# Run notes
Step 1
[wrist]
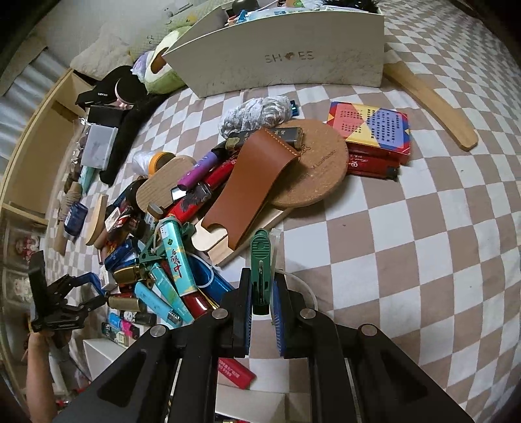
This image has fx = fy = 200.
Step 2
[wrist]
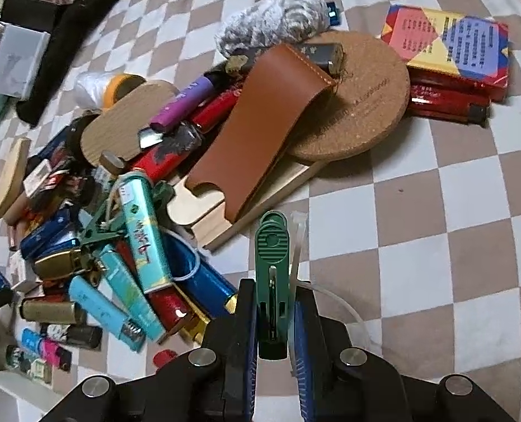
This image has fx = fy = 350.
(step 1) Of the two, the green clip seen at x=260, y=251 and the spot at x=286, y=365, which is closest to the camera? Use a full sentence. Looking at the green clip seen at x=260, y=251 and the spot at x=286, y=365, what sits nearer the lens is the green clip seen at x=260, y=251.
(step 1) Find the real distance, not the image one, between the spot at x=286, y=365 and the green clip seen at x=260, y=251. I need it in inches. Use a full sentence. The distance from the spot at x=286, y=365 to the green clip seen at x=260, y=251 is 4.5 inches.
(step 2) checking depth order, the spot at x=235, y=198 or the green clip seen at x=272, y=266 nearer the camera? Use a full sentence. Of the spot at x=235, y=198 and the green clip seen at x=272, y=266, the camera is closer to the green clip seen at x=272, y=266.
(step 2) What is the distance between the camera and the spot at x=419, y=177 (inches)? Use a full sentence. The depth of the spot at x=419, y=177 is 7.0 inches.
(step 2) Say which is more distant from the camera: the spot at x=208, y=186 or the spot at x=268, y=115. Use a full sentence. Ranking the spot at x=208, y=186 and the spot at x=268, y=115 by depth, the farther comes out as the spot at x=208, y=186.
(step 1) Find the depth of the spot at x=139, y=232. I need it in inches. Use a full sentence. The spot at x=139, y=232 sits 8.0 inches from the camera.
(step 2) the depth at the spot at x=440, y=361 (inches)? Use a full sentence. Relative to the camera, the spot at x=440, y=361 sits at a depth of 5.8 inches.
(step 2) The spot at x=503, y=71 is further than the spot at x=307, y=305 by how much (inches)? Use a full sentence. From the viewpoint, the spot at x=503, y=71 is farther than the spot at x=307, y=305 by approximately 2.1 inches.
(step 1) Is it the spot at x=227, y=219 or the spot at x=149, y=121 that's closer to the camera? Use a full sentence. Between the spot at x=149, y=121 and the spot at x=227, y=219, the nearer to the camera turns out to be the spot at x=227, y=219.
